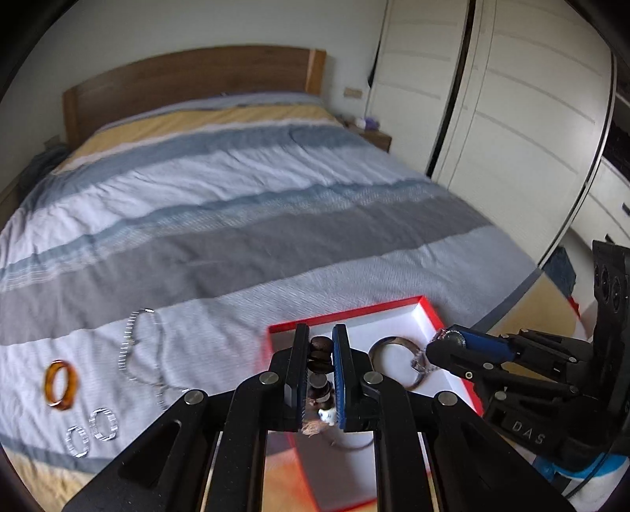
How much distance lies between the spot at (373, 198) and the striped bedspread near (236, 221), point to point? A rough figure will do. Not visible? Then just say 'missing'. 316 mm
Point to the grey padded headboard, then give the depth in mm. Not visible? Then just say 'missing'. missing
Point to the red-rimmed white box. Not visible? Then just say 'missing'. (429, 310)
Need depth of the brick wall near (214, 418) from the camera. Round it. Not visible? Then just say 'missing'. missing
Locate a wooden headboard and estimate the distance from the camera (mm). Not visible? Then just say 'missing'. (177, 86), 979 mm
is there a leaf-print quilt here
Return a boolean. False
